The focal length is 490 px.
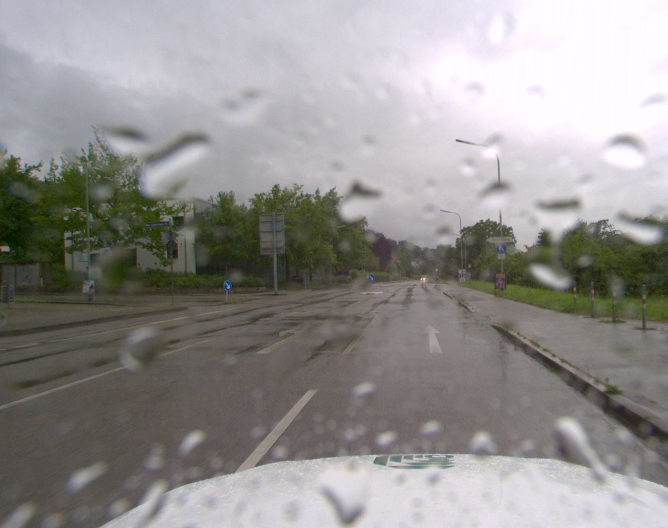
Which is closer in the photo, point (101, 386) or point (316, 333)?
point (101, 386)

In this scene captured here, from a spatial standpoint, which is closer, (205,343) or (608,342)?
(608,342)

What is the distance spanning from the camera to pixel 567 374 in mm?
6590

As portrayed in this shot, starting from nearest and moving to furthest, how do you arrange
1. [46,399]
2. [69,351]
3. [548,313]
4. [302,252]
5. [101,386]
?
[46,399] < [101,386] < [69,351] < [548,313] < [302,252]

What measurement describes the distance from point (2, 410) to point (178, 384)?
6.08 feet

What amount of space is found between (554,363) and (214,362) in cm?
579

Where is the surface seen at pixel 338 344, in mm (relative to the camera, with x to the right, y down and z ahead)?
(171, 1696, 10594)

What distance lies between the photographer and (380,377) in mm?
7152

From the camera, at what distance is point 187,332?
14281 millimetres

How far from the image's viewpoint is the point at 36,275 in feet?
152

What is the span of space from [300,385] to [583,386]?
3.85m

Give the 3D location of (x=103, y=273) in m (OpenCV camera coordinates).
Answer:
(-23.71, 1.04, 56.37)

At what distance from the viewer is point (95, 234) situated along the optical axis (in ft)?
152

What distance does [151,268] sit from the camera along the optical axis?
55.3 m

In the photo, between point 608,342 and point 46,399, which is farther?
point 608,342

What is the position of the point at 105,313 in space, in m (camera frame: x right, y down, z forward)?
(-8.36, 1.86, 19.97)

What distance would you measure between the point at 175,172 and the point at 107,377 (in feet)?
139

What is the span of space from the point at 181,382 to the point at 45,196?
41.8 metres

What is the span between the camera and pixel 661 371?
5.82 m

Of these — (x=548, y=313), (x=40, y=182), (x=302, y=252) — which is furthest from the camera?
(x=302, y=252)

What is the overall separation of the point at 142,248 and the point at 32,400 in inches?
1715

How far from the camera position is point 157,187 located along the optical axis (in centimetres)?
4692

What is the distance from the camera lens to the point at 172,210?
1885 inches
